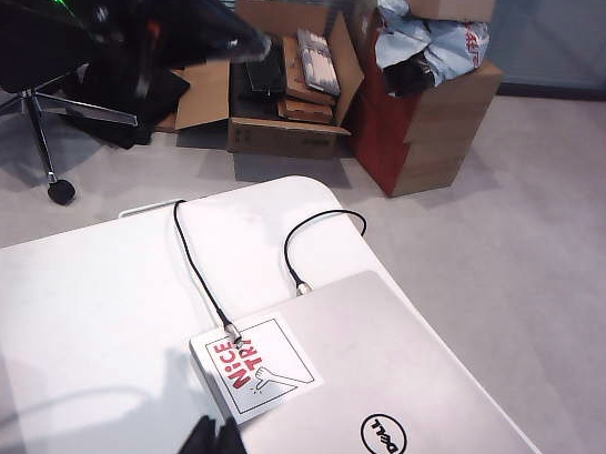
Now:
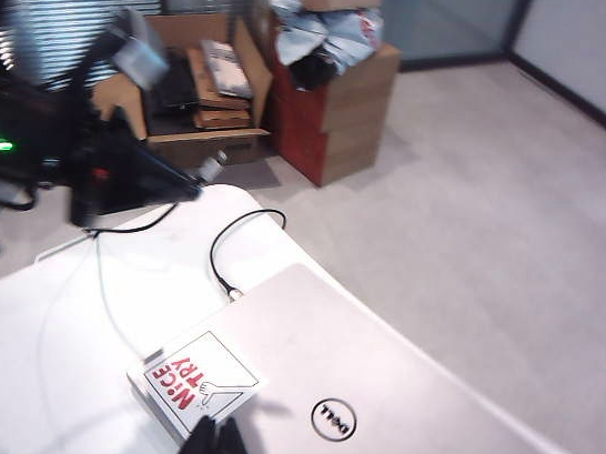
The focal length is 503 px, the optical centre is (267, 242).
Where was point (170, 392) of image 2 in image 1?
[227, 369]
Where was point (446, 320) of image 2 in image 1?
[497, 359]
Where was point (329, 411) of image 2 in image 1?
[380, 426]
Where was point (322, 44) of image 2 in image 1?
[422, 52]
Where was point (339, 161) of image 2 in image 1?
[415, 175]
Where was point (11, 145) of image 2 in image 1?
moved
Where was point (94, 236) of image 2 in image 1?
[176, 204]
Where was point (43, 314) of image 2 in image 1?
[119, 269]
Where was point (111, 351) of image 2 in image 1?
[176, 318]
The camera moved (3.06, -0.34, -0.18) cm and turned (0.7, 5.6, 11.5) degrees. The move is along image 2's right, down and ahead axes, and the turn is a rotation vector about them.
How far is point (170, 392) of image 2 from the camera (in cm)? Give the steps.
Same point in image 1: (227, 369)
Lens distortion: small
Without the rotation = (227, 369) rotated by (-0.7, -5.6, -11.5) degrees = (204, 387)
Shift in x = 204 − 170 = 34 px
Pixels from centre = 204 − 267 = -63 px
Depth = (focal length × move right − pixels from centre × move ahead) ÷ shift = (503 × 3.06 − (-63) × (-0.18)) ÷ 34 = (1539.18 − 11.34) ÷ 34 = 1527.84 ÷ 34 = 44.9 cm
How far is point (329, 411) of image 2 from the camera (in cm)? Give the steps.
Same point in image 1: (380, 426)
Lens distortion: small
Without the rotation = (380, 426) rotated by (-0.7, -5.6, -11.5) degrees = (364, 408)
Shift in x = 364 − 329 = 35 px
Pixels from centre = 364 − 267 = 97 px
Depth = (focal length × move right − pixels from centre × move ahead) ÷ shift = (503 × 3.06 − 97 × (-0.18)) ÷ 35 = (1539.18 − (-17.46)) ÷ 35 = 1556.64 ÷ 35 = 44.5 cm
